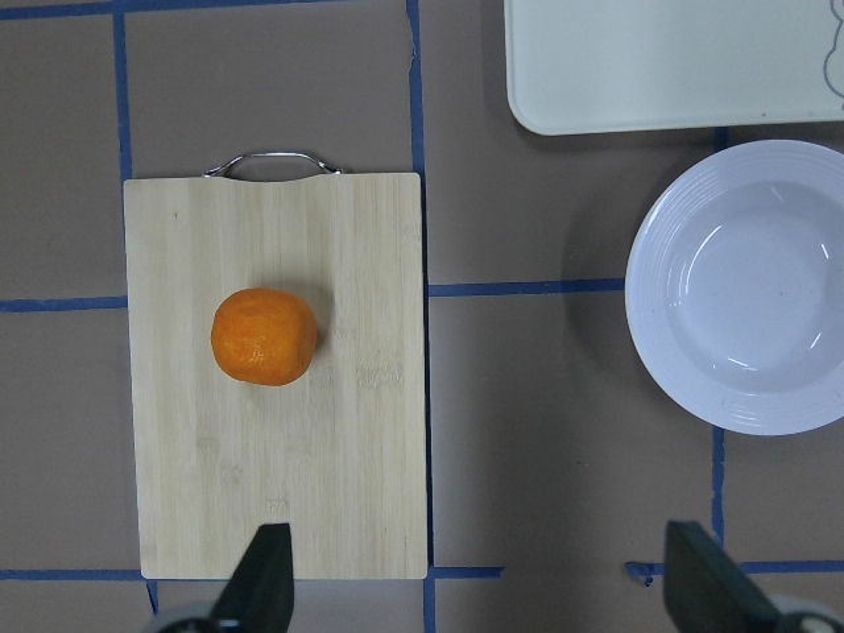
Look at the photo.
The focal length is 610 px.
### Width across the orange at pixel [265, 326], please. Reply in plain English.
A grasp on the orange at pixel [265, 326] requires a jaw opening of about 2.9 inches.

